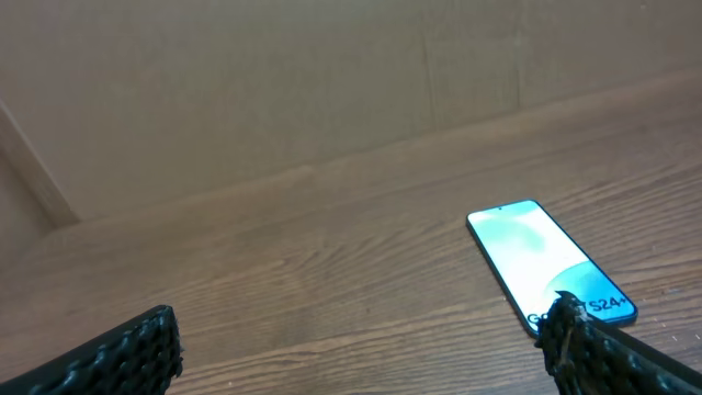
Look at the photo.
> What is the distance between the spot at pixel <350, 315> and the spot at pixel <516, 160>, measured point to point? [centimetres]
around 30.5 cm
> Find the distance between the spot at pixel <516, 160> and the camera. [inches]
around 18.3 in
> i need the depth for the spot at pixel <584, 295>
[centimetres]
around 26.3 cm
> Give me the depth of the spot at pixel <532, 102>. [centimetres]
around 59.4 cm
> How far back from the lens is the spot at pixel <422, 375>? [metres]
around 0.252 m
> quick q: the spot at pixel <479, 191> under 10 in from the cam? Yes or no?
no
